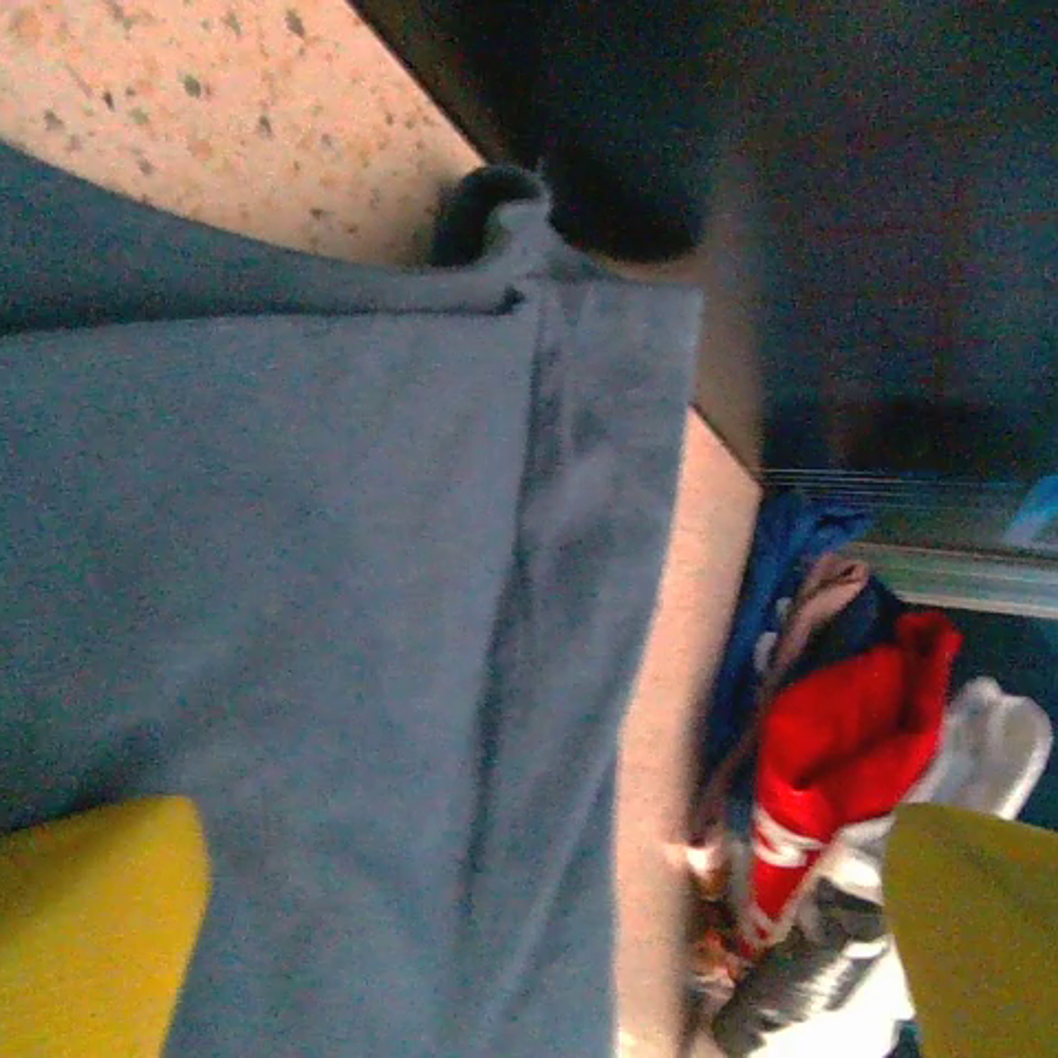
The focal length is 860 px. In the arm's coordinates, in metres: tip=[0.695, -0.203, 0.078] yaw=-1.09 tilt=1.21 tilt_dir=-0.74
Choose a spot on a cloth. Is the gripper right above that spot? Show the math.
Cloth: at (311, 574)
Going straight down, the gripper lands at: (208, 771)
Offset right in the picture ≈ 0.021 m
Offset up in the picture ≈ 0.022 m
Picture right, in the arm's axes = (cos(yaw), sin(yaw)) = (cos(-1.09), sin(-1.09)) = (0.462, -0.887)
Picture up, in the arm's axes = (-sin(yaw), cos(yaw)) = (0.887, 0.462)
Move = offset right · picture right + offset up · picture up = 0.021 · (0.462, -0.887) + 0.022 · (0.887, 0.462) = (0.029, -0.008) m
Goal = tip + move = (0.695, -0.203) + (0.029, -0.008) = (0.724, -0.211) m
Length of the move = √(0.029² + (-0.008)²) = 0.030 m
Lined up (within 0.02 m)? 0.030 ≥ 0.02, so no
